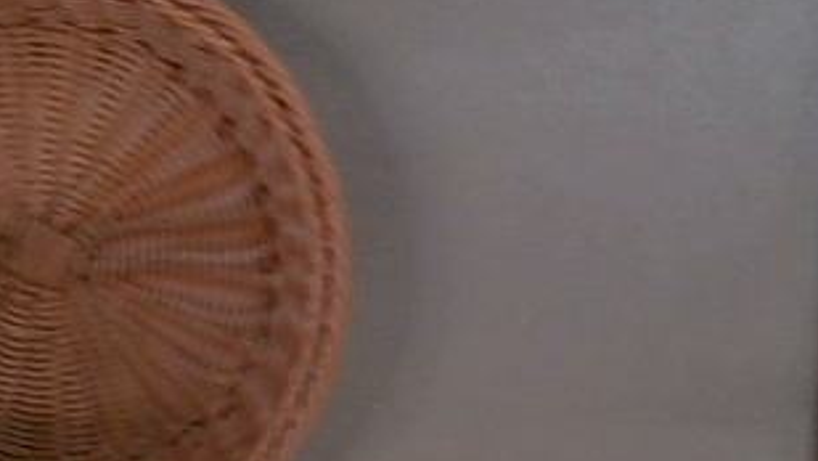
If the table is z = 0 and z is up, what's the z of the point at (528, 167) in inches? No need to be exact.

0

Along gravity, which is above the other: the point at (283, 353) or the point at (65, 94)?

point at (283, 353)

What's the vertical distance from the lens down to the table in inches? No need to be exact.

20

